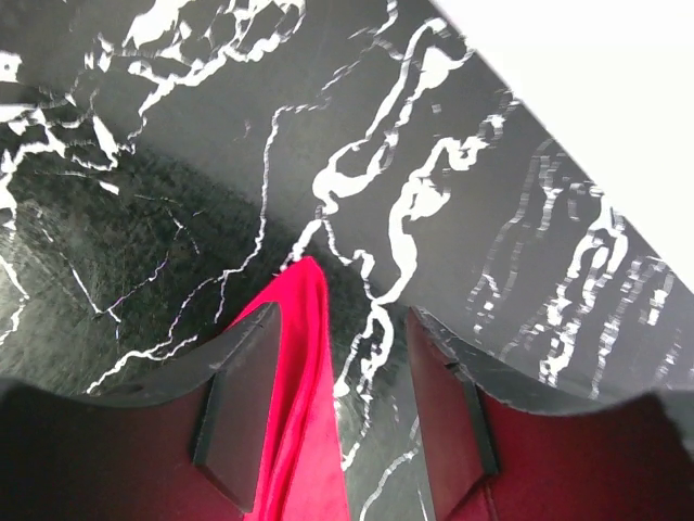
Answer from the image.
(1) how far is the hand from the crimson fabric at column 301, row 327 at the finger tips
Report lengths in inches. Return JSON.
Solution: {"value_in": 1.3}
